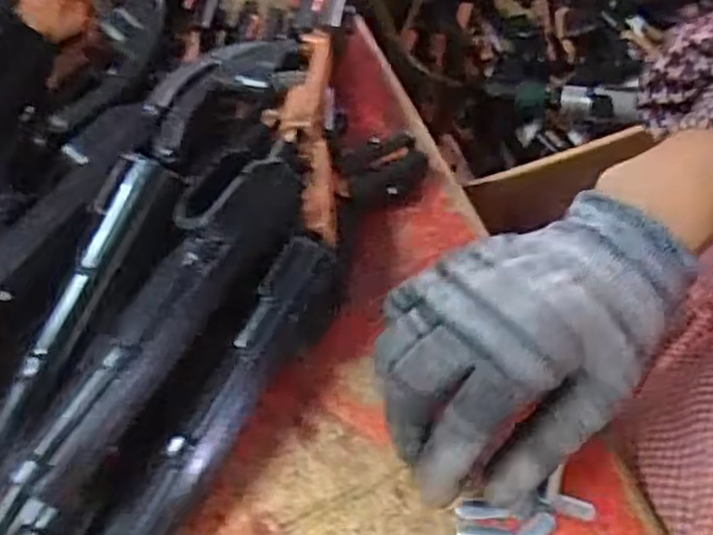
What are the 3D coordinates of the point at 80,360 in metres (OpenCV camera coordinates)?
(-0.118, 0.040, 0.334)

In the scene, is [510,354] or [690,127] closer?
[510,354]

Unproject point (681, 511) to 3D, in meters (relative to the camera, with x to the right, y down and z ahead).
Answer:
(0.135, 0.101, 0.318)

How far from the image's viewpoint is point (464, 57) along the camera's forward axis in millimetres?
756

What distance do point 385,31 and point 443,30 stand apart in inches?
3.06

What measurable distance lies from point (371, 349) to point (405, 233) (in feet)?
0.204

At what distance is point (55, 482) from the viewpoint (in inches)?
11.22

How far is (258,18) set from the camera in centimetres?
42.7

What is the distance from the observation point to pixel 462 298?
0.286m

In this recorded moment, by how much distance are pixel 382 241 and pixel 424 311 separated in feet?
0.289

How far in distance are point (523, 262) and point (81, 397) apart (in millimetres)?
172

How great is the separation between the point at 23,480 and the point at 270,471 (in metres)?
0.100

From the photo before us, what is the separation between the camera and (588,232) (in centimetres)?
30.0

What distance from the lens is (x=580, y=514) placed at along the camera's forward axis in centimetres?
31.6

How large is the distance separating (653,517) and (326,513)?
136 mm

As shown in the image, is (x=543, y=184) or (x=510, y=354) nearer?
(x=510, y=354)

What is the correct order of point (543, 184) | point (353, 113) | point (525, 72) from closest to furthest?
point (353, 113)
point (543, 184)
point (525, 72)

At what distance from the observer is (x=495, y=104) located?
733mm

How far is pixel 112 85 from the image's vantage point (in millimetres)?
370

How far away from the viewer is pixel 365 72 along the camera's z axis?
42.3 cm

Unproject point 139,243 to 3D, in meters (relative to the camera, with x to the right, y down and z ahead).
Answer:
(-0.091, -0.010, 0.328)

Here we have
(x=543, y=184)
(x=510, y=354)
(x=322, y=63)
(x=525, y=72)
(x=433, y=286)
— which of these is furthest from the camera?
(x=525, y=72)

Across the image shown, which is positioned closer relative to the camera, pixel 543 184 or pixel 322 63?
pixel 322 63
